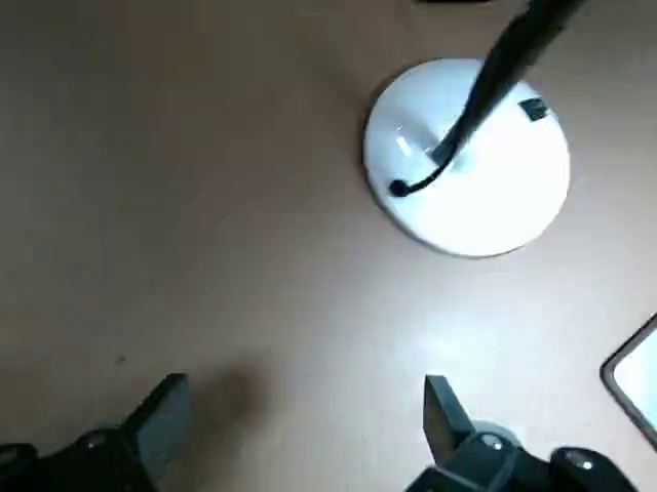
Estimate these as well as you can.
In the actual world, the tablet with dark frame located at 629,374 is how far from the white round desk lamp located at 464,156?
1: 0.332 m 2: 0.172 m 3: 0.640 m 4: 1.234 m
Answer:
2
